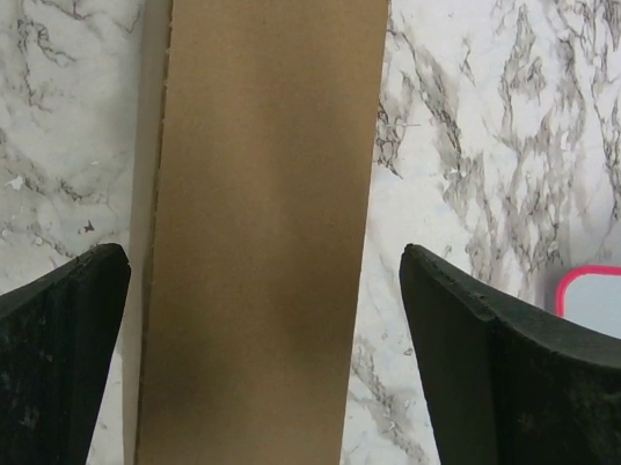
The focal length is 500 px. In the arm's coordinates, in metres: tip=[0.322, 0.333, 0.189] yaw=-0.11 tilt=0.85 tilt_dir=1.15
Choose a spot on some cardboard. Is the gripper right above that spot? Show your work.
Cardboard: at (264, 28)
Spot straight below the gripper: (262, 254)
Error right in the picture ≈ -0.004 m
Error up in the picture ≈ 0.062 m
Picture right, in the arm's axes = (cos(yaw), sin(yaw)) = (cos(-0.11), sin(-0.11)) = (0.994, -0.110)
Picture up, in the arm's axes = (-sin(yaw), cos(yaw)) = (0.110, 0.994)
Move = error right × picture right + error up × picture up = -0.004 × (0.994, -0.110) + 0.062 × (0.110, 0.994) = (0.003, 0.062) m
Goal = tip + move = (0.322, 0.333) + (0.003, 0.062) = (0.325, 0.395) m
Distance to move = √(0.003² + 0.062²) = 0.062 m
Lined up (within 0.02 m)? 0.062 ≥ 0.02, so no
